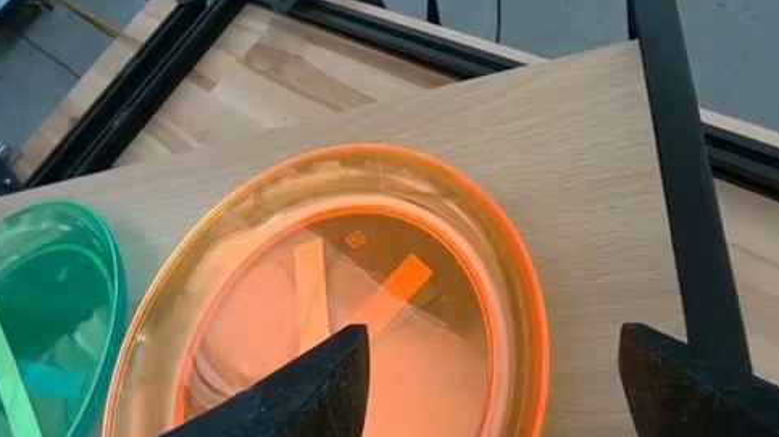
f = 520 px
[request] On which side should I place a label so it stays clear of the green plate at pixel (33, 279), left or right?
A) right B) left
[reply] A
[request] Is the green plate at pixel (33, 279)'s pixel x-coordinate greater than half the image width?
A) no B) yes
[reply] A
